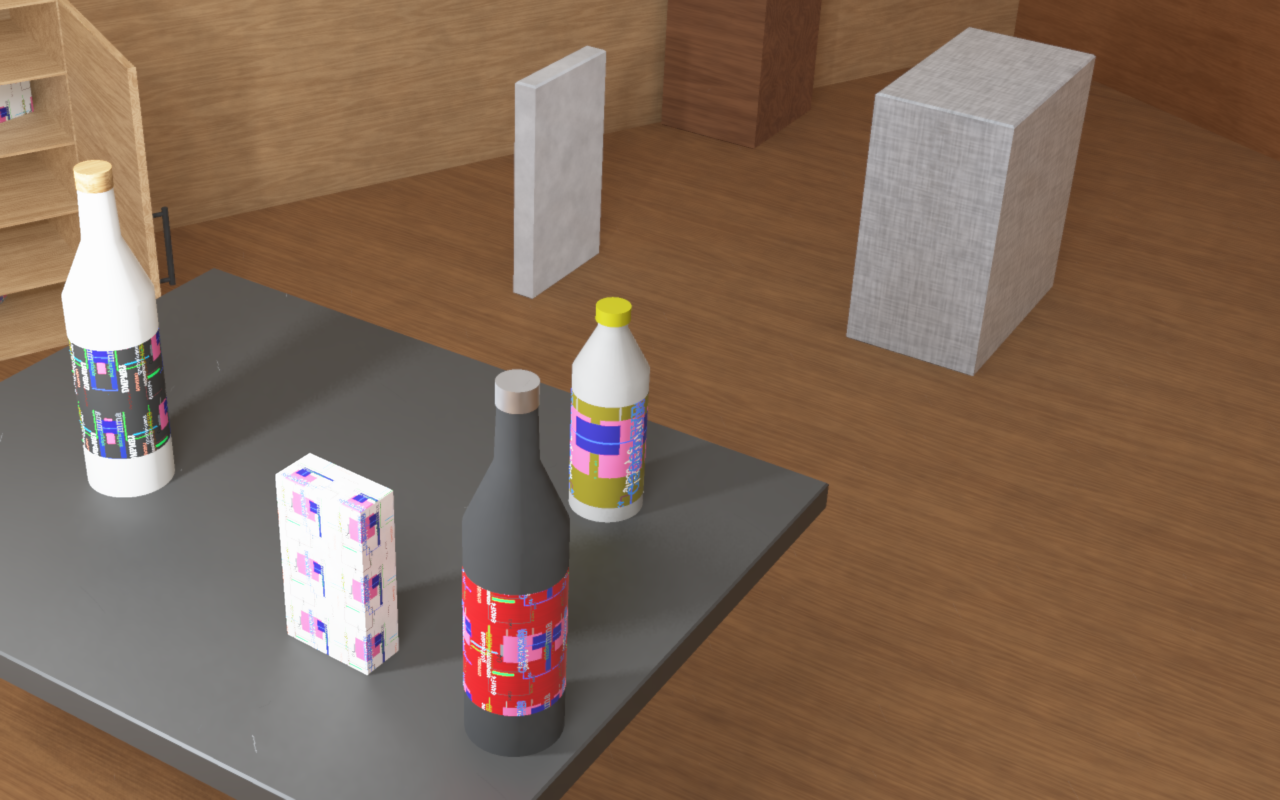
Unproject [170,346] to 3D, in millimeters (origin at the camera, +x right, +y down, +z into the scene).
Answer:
(-480, -55, 1783)

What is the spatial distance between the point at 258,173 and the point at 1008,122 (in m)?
1.635

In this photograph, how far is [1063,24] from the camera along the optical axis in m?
4.779

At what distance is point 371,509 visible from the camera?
1292 mm

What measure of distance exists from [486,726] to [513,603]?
0.120 meters

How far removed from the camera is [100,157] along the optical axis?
9.806ft

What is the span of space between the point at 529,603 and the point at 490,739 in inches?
5.18

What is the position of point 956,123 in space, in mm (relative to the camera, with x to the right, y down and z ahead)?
(566, -494, 3118)

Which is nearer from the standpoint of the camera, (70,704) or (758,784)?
(70,704)

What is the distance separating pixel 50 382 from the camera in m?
1.713

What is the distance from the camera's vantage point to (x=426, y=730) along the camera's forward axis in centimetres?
131.0

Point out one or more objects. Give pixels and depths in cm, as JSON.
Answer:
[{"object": "bottle", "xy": [609, 419], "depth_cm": 149.6}]

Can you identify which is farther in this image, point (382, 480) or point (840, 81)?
point (840, 81)

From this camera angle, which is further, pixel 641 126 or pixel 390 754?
pixel 641 126

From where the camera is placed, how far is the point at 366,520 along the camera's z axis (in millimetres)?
1291

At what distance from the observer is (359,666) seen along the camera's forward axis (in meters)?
1.362

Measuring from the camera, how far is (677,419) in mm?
3151

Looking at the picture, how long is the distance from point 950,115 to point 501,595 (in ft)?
6.932
